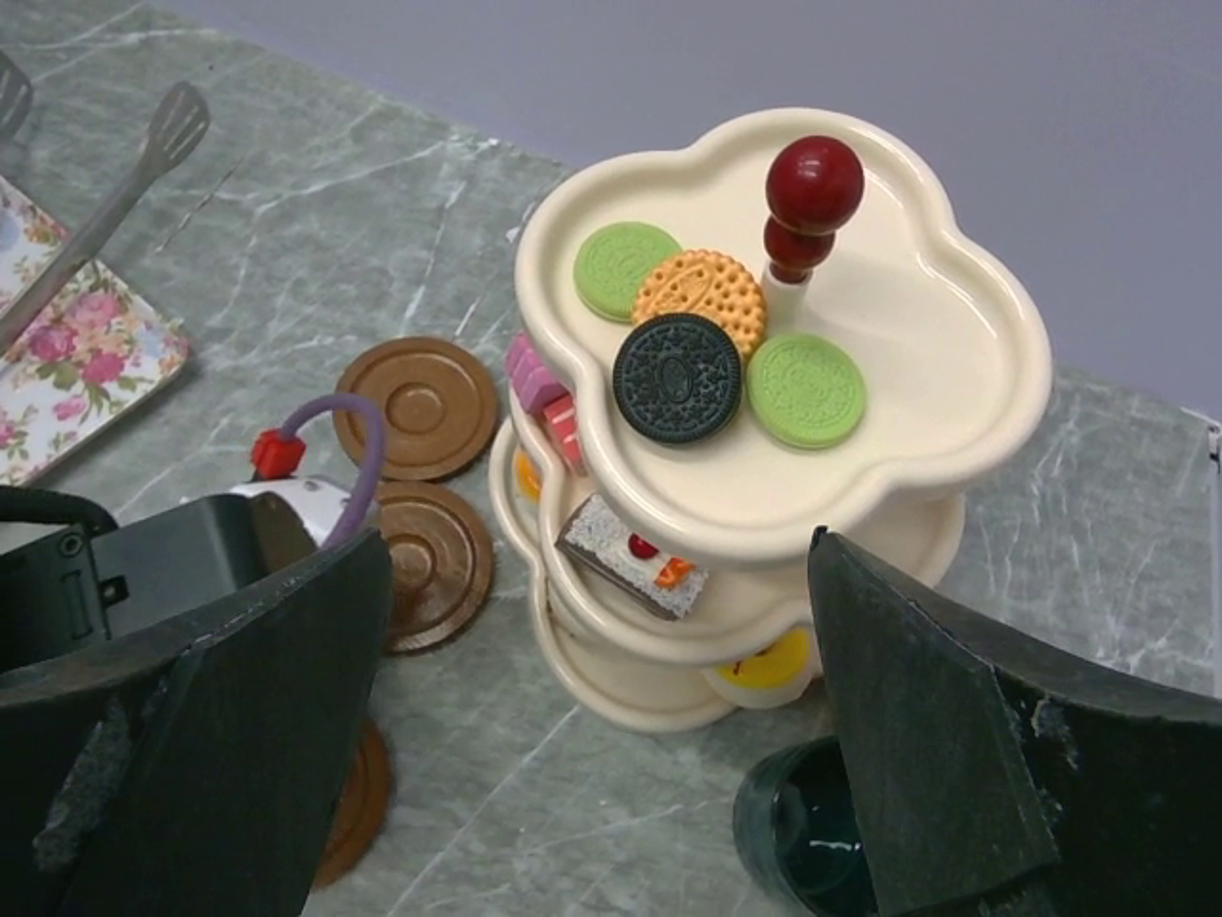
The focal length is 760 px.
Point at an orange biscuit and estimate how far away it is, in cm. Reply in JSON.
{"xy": [701, 281], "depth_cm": 27.1}
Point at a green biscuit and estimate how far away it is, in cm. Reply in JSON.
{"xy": [621, 253], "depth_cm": 29.6}
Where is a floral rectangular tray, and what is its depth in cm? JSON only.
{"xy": [100, 352], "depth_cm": 49.9}
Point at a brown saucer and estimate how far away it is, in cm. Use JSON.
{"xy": [434, 392], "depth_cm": 52.0}
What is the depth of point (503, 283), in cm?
57.8
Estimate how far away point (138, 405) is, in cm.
49.1
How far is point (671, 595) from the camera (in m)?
0.324
